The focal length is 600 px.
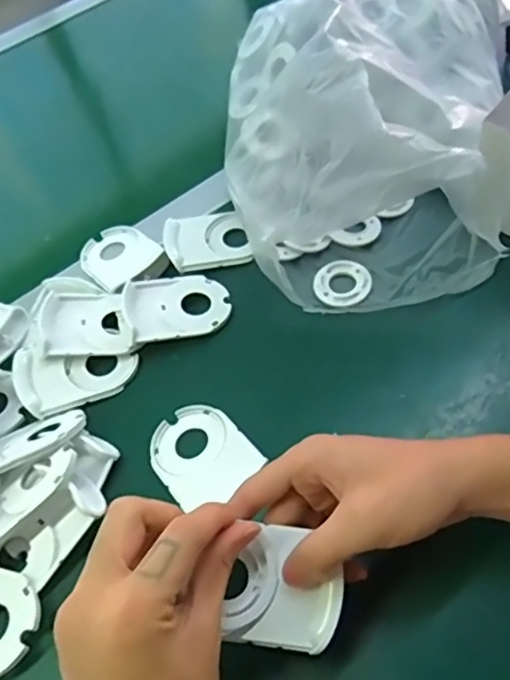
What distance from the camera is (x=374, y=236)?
18.94 inches

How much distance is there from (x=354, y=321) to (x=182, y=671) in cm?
25.8

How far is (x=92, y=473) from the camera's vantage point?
0.406 m

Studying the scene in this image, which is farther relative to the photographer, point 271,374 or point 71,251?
point 71,251

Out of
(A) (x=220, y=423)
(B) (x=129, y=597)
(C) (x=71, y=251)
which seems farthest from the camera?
(C) (x=71, y=251)

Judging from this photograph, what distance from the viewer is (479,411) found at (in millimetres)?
385

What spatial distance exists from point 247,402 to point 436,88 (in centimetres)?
28.1

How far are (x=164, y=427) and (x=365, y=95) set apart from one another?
0.268 m

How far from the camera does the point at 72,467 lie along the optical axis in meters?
0.390

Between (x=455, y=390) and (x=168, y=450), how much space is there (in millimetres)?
198

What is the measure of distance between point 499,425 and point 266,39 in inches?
14.46

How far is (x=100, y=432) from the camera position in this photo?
0.431 meters

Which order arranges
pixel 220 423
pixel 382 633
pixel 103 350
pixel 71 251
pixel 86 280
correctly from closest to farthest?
pixel 382 633, pixel 220 423, pixel 103 350, pixel 86 280, pixel 71 251

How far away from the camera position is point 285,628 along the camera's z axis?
30.5cm

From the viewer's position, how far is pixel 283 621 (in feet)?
1.005

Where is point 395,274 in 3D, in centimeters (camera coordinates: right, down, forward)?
(11.1, -5.1, 45.9)

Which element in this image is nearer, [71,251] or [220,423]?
[220,423]

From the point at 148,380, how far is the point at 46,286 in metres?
0.127

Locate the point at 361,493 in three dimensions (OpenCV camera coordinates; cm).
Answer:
(5.3, 7.5, 29.1)

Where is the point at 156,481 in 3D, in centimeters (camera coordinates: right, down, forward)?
(-6.2, 9.2, 39.9)

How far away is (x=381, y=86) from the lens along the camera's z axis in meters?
0.440

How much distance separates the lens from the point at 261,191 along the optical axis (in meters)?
0.473

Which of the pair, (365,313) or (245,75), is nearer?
(365,313)
